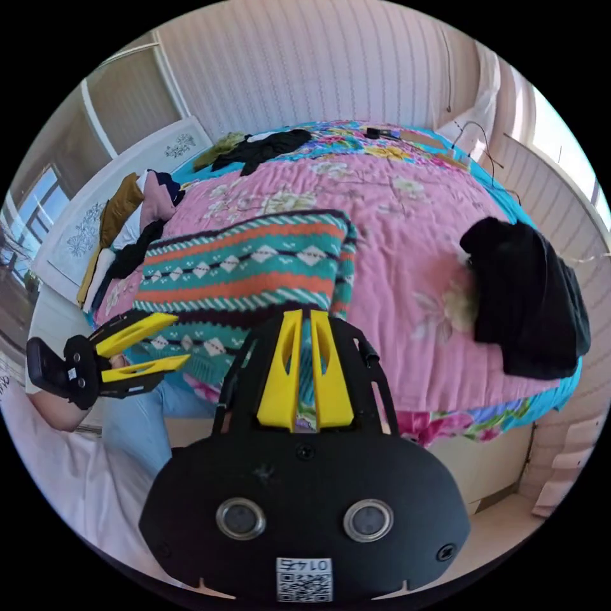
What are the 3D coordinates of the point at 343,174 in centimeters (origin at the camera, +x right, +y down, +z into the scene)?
(11.7, -42.7, 45.7)

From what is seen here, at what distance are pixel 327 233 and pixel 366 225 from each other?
0.499ft

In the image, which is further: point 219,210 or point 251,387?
point 219,210

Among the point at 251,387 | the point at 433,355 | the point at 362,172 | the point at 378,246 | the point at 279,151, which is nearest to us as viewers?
the point at 251,387

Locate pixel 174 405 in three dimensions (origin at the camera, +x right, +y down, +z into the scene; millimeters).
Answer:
(-428, 308, 433)

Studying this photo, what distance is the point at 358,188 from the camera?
414mm

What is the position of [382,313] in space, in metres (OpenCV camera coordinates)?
(0.118, 0.005, 0.259)

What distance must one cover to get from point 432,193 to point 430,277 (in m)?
0.34

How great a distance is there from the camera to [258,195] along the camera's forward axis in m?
0.50

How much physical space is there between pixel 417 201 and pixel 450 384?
17.40 inches

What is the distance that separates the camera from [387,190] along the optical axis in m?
0.40

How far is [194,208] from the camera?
55.6 cm

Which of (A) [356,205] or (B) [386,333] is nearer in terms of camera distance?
(B) [386,333]

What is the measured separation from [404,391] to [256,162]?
982 millimetres

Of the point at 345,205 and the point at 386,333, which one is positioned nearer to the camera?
the point at 386,333

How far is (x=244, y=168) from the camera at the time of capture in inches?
25.34

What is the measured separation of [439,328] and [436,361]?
5.3 cm

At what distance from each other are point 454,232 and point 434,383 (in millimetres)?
345

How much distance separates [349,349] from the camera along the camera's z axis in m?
0.09

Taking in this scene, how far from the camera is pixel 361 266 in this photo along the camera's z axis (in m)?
0.30

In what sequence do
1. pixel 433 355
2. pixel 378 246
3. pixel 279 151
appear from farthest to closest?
pixel 279 151 → pixel 378 246 → pixel 433 355

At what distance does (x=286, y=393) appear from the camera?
6.7 centimetres

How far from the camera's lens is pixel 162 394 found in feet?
1.31
